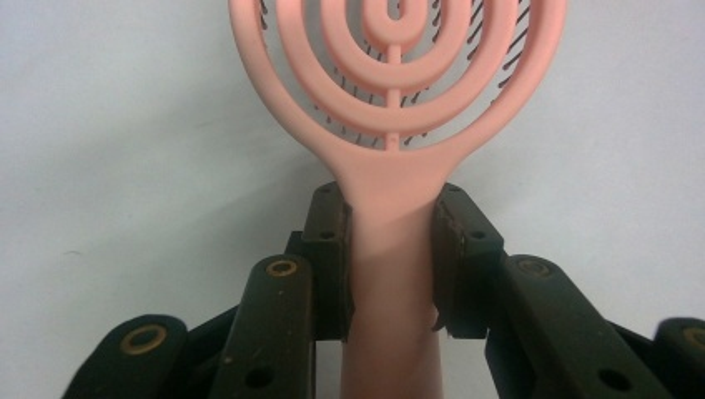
From where the picture was taken, the spot at pixel (448, 34) is about 6.9 centimetres away.
The spot at pixel (125, 271) appears at a camera distance of 13.0 centimetres.
The estimated depth of the spot at pixel (265, 90) from the camera is 7.0 centimetres.
Straight-line distance, the spot at pixel (246, 230) to the spot at pixel (265, 90): 7.3 centimetres.
